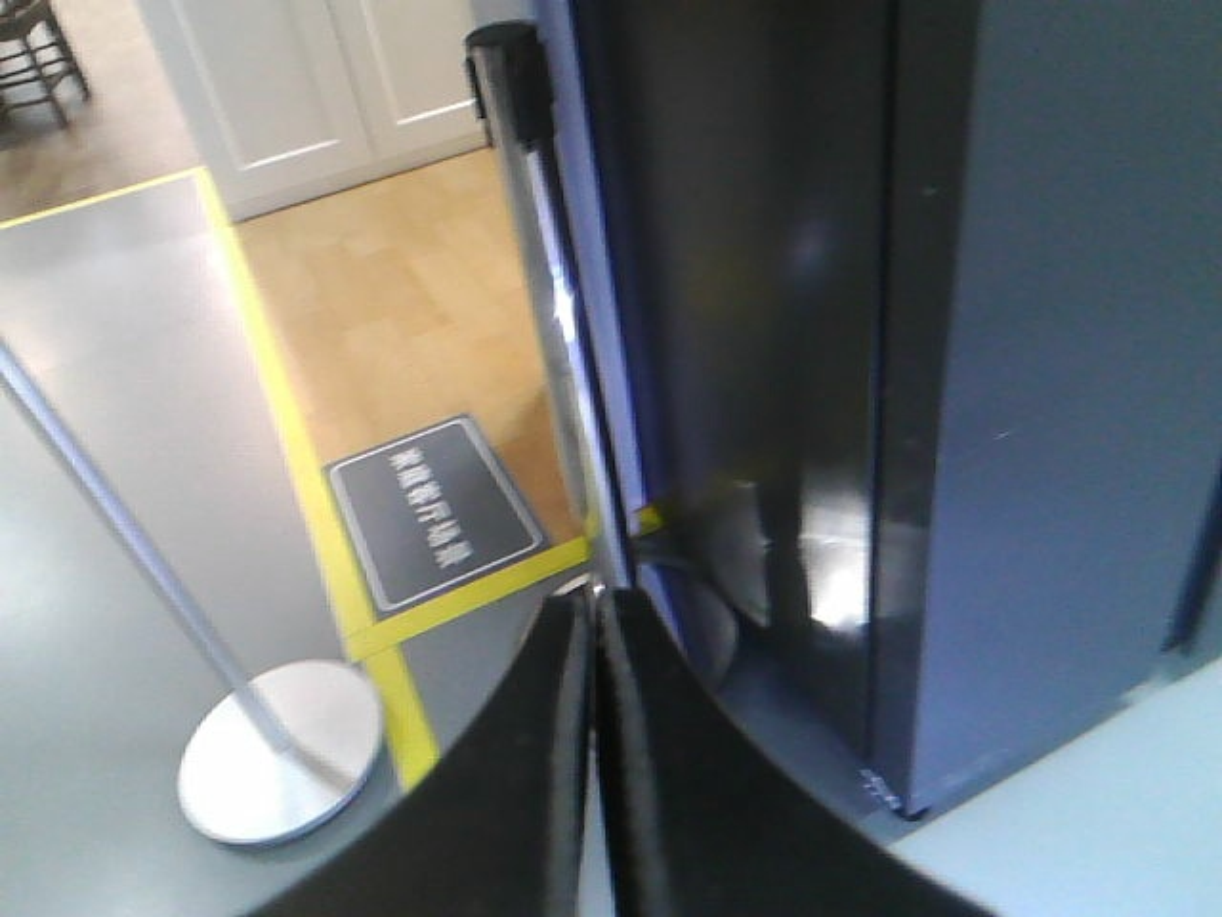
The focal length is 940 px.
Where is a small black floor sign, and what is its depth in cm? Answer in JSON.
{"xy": [434, 511], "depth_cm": 166.2}
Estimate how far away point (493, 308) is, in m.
2.195
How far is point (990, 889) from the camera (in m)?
1.017
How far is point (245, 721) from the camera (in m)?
1.316
